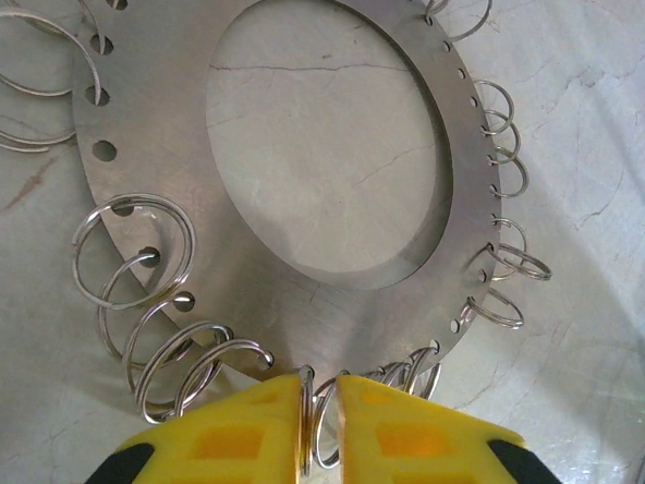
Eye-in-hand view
(1) The surface at (397, 84) is how far from the camera? Use millimetres. Roughly is fine.
Solution: roughly 144 mm
(2) The surface at (548, 170) is how far from the camera? Use millimetres. Roughly is fine.
Solution: roughly 198 mm
(3) The surface at (530, 307) is how far from the camera? Use millimetres. Roughly is fine.
Solution: roughly 175 mm
(4) The surface at (222, 353) is how far from the camera? Use millimetres. Roughly is fine.
Solution: roughly 93 mm
(5) The surface at (381, 443) is how far from the camera? Use millimetres. Roughly is fine.
Solution: roughly 71 mm
(6) The surface at (283, 135) is how far from the camera? Use millimetres. Roughly is fine.
Solution: roughly 115 mm
(7) How far does the camera sit from the surface at (12, 346)? Use millimetres. Roughly is fine.
Solution: roughly 75 mm
